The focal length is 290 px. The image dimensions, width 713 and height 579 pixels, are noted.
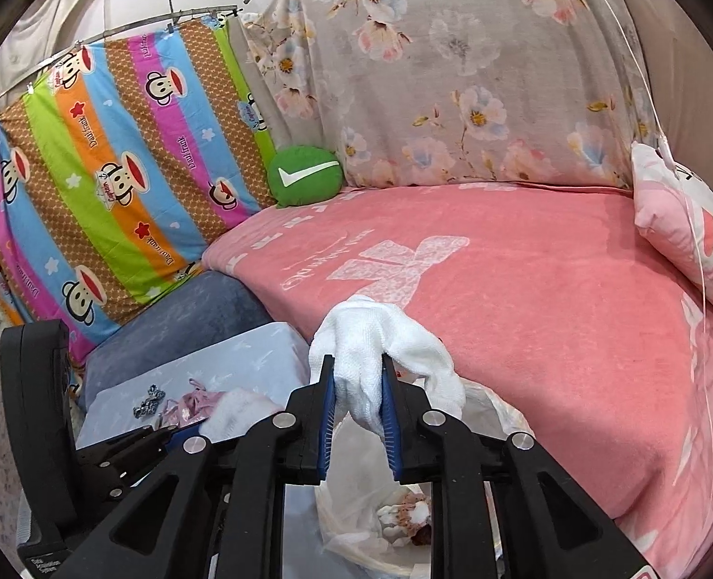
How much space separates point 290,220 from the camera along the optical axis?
108.5 cm

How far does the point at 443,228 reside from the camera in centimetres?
65.5

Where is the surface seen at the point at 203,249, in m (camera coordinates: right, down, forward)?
(-0.661, -0.177, 1.129)

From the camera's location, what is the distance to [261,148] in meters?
1.21

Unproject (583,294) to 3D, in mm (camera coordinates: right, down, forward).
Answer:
(341, 6, 341)

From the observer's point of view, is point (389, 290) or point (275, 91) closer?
point (389, 290)

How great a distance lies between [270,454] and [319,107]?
1.30 meters

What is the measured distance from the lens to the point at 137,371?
0.65 metres

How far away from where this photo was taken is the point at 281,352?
1.703 feet

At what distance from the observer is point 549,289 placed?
37.8 cm

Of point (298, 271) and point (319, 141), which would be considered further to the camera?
point (319, 141)

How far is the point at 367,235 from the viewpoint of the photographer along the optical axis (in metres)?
0.75

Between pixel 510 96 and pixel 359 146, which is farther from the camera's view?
pixel 359 146

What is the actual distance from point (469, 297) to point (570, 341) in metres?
0.18

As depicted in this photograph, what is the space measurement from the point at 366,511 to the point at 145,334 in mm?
884

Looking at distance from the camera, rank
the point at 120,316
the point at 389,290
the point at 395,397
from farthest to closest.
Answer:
the point at 120,316
the point at 389,290
the point at 395,397

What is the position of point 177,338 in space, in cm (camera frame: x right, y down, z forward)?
(-54.3, 14.6, 75.6)

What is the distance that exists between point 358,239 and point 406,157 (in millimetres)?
469

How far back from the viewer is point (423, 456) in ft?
0.23

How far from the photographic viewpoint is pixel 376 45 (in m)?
0.71

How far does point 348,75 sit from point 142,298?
1.18 metres

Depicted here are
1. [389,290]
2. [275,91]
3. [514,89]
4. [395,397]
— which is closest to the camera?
[395,397]

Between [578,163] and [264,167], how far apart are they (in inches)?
49.98
